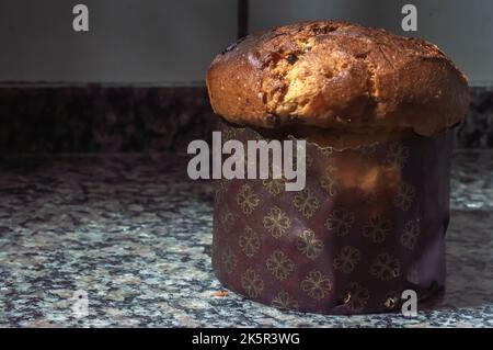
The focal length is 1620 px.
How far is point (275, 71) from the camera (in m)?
1.175
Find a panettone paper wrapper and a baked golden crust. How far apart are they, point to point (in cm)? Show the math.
Panettone paper wrapper: pixel (337, 228), depth: about 117.5 cm
Baked golden crust: pixel (337, 80), depth: about 115.1 cm
Gap in the image plane: about 10.6 cm
Depth gap = 117.5 - 115.1 = 2.4 cm
Straight-line distance = sqrt(gap in the image plane^2 + depth gap^2) = sqrt(10.6^2 + 2.4^2) = 10.9 cm
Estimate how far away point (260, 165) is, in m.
1.194
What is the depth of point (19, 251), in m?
1.340
